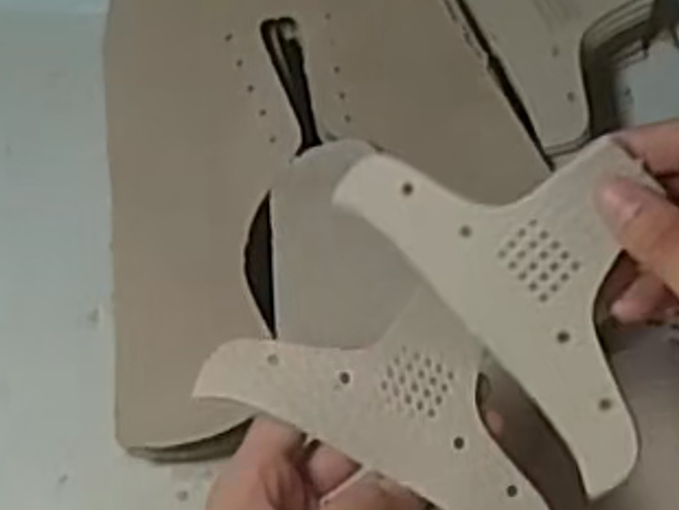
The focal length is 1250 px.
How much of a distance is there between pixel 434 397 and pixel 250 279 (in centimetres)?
12.1

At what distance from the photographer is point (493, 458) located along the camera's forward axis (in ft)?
1.354

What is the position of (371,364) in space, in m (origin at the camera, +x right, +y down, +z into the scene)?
(0.011, 0.036, 0.415)

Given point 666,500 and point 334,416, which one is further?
point 666,500

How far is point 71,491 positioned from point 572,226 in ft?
0.840

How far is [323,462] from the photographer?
1.371 ft

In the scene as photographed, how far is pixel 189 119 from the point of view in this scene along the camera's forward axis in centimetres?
53.6

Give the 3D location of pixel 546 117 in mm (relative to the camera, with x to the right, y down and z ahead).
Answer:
(89, -60, 534)

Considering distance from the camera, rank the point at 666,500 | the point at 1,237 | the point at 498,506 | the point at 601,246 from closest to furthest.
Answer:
the point at 601,246 < the point at 498,506 < the point at 666,500 < the point at 1,237

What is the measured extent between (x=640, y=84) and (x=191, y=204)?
22.1 cm

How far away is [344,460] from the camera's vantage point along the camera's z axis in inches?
16.47

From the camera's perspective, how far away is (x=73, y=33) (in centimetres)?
59.8

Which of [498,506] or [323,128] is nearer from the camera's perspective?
[498,506]

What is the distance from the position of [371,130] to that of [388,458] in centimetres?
16.4

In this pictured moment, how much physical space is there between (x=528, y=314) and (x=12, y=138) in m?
0.304

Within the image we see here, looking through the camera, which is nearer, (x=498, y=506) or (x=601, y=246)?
(x=601, y=246)

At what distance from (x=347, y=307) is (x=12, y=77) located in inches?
8.36

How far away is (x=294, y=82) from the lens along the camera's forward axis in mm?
542

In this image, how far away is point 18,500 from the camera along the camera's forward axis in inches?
20.53

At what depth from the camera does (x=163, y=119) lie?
1.758 feet

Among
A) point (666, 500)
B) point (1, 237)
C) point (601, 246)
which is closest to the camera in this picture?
point (601, 246)

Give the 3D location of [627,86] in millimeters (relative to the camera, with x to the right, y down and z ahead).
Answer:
(137, -80, 584)

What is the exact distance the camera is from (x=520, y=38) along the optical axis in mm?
547
